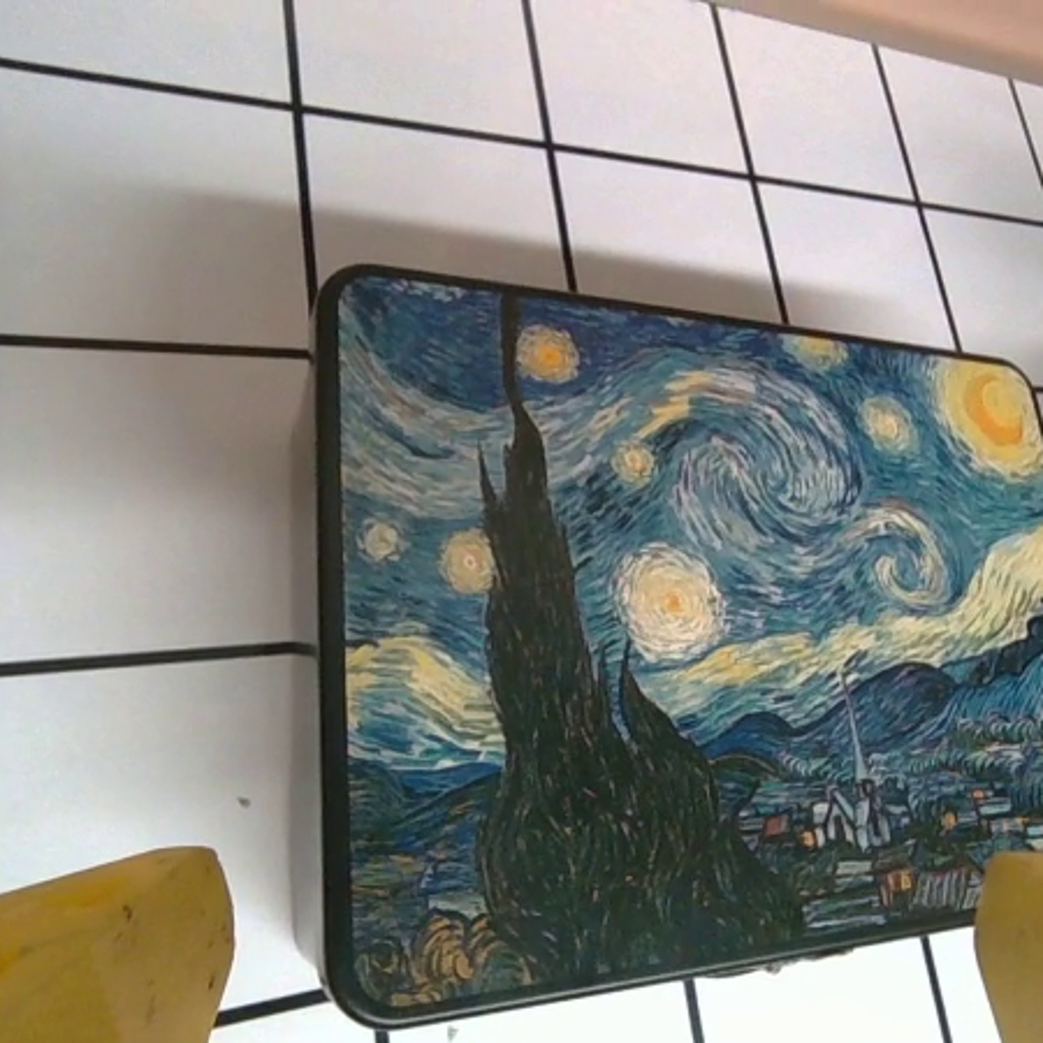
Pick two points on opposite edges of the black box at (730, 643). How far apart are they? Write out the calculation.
Actual size ≈ 17.7 cm
Edge pixels: (728, 320), (734, 971)
Size in pixels = √((734 − 728)² + (971 − 320)²) = 651 px
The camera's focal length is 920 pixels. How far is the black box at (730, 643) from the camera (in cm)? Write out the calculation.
Depth = focal length × actual size / size in pixels = 920 × 17.7 / 651 = 25.0 cm
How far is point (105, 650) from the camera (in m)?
0.260
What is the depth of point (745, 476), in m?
0.257
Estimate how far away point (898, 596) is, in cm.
26.7
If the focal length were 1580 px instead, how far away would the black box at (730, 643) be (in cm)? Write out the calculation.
Depth = focal length × actual size / size in pixels = 1580 × 17.7 / 651 = 43.0 cm
